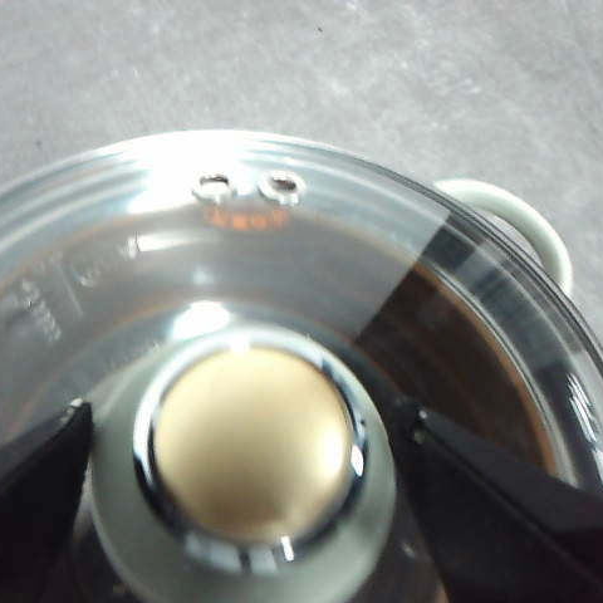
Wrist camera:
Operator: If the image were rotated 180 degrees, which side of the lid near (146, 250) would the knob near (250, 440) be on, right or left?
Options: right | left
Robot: left
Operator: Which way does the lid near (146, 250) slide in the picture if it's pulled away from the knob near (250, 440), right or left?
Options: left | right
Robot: left
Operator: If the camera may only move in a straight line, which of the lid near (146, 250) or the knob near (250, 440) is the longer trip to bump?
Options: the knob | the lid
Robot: the lid
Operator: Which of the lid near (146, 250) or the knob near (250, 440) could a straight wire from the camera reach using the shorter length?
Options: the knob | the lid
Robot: the knob
